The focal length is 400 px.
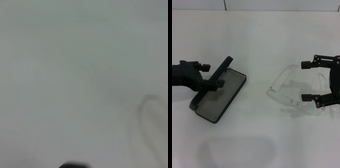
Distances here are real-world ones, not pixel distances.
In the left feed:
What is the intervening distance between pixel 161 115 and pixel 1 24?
22.7 cm

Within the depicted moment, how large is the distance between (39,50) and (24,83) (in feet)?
0.219

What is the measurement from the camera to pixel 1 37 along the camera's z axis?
0.482 metres

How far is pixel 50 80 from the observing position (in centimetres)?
43.7

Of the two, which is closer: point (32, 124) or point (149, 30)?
point (32, 124)

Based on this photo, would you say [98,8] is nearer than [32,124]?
No

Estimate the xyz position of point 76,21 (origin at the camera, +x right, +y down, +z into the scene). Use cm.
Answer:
(-1.0, -8.5, 54.2)

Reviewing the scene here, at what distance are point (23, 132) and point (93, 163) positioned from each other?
0.229 feet

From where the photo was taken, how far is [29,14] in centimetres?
53.5

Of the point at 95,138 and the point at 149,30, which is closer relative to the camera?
the point at 95,138

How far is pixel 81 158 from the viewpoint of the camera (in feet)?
1.185

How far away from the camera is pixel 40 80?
43.5 cm

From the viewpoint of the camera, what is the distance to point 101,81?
45.1 centimetres

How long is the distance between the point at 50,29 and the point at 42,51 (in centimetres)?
5.2

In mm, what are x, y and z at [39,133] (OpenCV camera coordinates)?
(-41, 46, 375)

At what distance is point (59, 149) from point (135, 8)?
12.09 inches

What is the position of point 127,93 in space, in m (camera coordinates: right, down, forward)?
(0.047, 0.010, 0.443)

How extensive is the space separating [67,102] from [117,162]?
3.34 inches

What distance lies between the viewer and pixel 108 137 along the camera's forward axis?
38.6 centimetres

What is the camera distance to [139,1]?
2.037 ft

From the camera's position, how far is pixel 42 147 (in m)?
0.362
